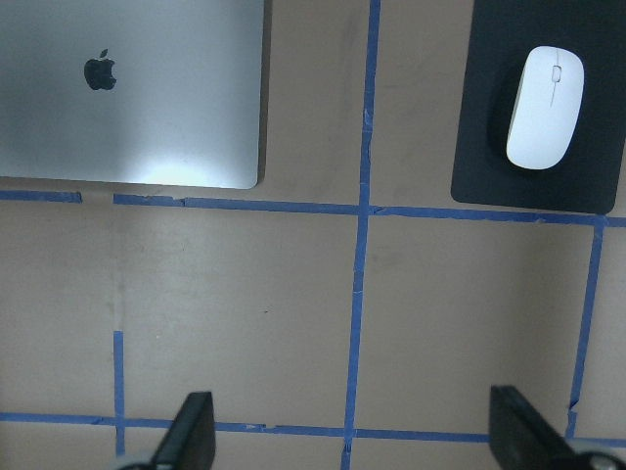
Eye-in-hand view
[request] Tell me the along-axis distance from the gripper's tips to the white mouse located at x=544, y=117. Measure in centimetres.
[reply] It's 27.5 cm.
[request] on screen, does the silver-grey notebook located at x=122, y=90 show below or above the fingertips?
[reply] The silver-grey notebook located at x=122, y=90 appears above the fingertips in the photo.
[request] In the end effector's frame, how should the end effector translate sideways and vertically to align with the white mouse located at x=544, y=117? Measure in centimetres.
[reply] Aligning the claw with the white mouse located at x=544, y=117 in the end effector's frame takes 19.8 cm right and 13.6 cm up.
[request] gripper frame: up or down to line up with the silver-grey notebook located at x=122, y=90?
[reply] In the gripper's frame, the vertical direction toward the silver-grey notebook located at x=122, y=90 is up.
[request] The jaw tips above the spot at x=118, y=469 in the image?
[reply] Yes.
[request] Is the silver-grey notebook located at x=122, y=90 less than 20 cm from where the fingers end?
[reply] no
